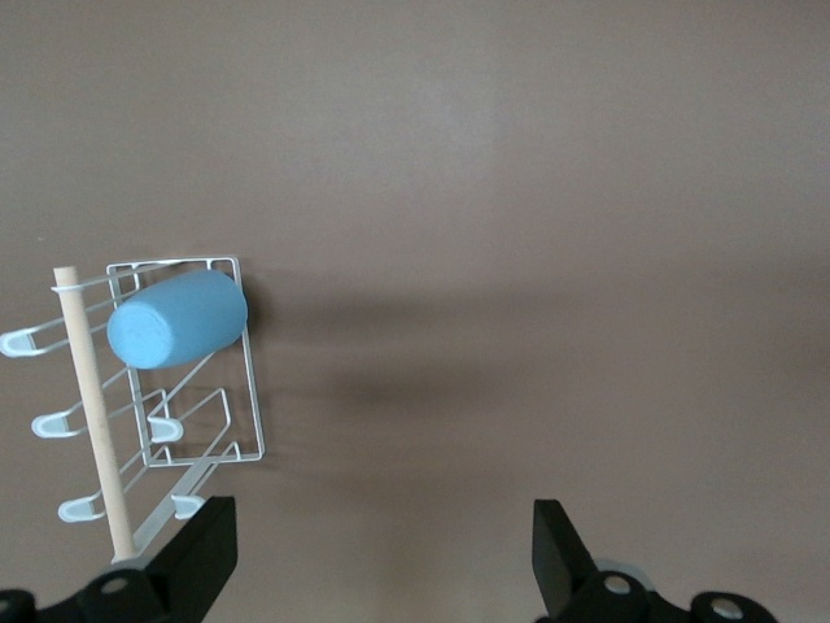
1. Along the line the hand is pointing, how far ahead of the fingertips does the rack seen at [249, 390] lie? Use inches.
15.1in.
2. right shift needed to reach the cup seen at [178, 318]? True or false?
False.
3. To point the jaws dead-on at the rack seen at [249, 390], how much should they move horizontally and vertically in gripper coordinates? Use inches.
6.9in left, 2.0in down.
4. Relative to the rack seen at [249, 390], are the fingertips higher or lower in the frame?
Lower.
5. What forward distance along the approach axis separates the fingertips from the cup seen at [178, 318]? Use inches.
9.1in.
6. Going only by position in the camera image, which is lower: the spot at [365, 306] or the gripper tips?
The gripper tips.
